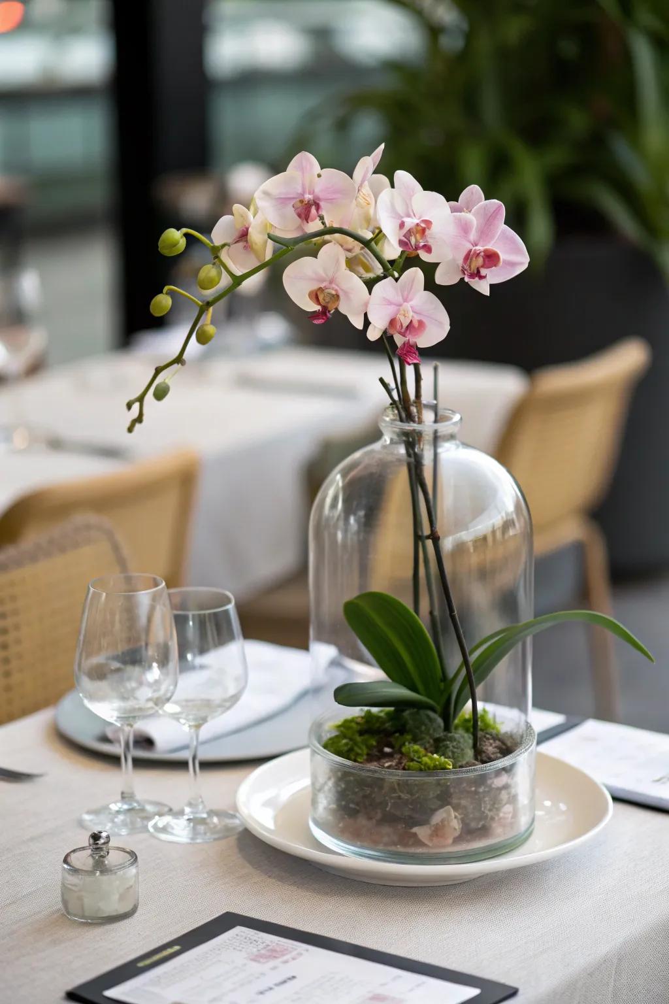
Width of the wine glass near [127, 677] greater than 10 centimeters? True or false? False.
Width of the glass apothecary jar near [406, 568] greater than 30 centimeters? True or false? False.
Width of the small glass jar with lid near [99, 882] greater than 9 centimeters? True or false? False.
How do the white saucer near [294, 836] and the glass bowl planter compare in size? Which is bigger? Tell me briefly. Larger one: the white saucer.
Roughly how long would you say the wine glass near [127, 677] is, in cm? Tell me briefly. Approximately 20 centimeters.
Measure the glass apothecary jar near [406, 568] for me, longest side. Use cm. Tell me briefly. It's about 36 centimeters long.
